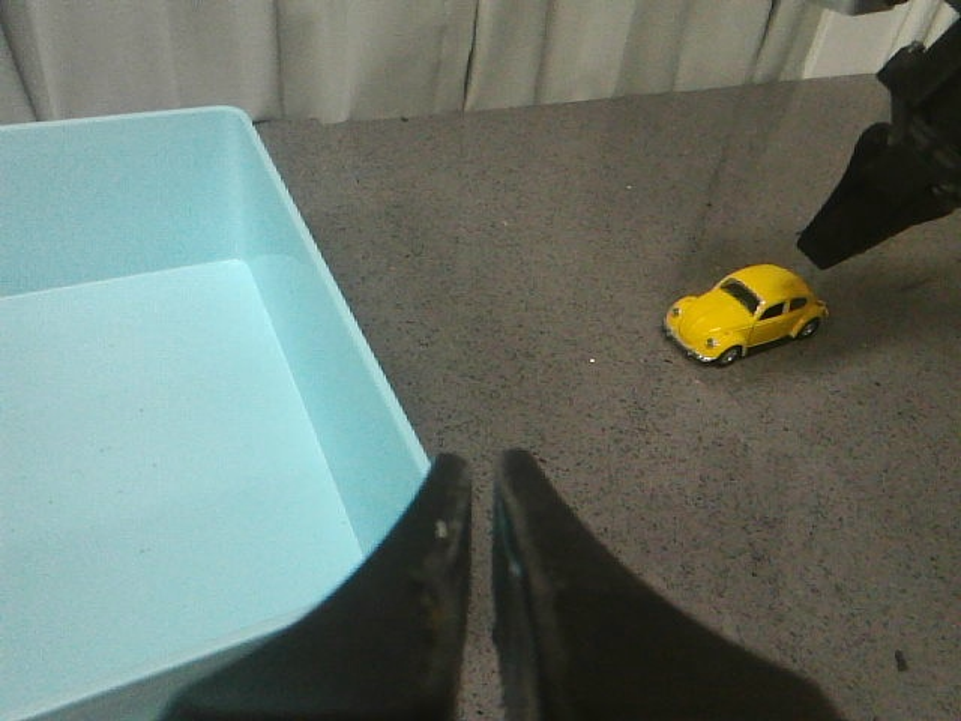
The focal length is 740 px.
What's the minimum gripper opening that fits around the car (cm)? 4.9 centimeters, roughly.
